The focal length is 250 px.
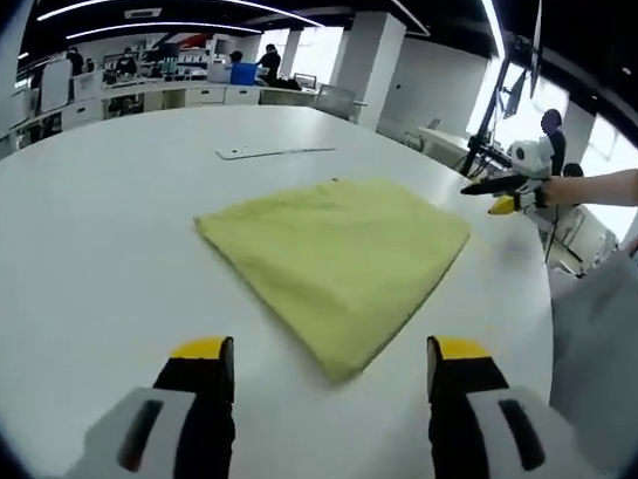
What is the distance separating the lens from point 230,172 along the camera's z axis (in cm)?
35.3

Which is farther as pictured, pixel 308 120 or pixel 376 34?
pixel 376 34

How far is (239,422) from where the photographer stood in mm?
108

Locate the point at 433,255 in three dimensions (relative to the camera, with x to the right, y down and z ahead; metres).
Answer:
(0.143, 0.021, 0.284)

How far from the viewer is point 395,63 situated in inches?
142.86

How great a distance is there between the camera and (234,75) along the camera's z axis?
6.657 ft

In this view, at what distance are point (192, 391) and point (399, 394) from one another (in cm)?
13.6

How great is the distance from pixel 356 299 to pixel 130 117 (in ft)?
2.88

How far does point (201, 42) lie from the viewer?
14.152 ft

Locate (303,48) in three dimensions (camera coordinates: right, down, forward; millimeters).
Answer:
(-430, -4774, 4829)

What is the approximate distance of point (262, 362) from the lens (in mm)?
145

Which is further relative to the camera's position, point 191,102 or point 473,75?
point 473,75

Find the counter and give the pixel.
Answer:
(70, 265)

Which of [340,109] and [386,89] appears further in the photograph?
[386,89]

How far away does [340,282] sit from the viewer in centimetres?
21.5

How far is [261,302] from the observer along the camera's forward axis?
0.18 m

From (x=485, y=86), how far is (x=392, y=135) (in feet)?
7.51

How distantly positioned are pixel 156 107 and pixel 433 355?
4.75m
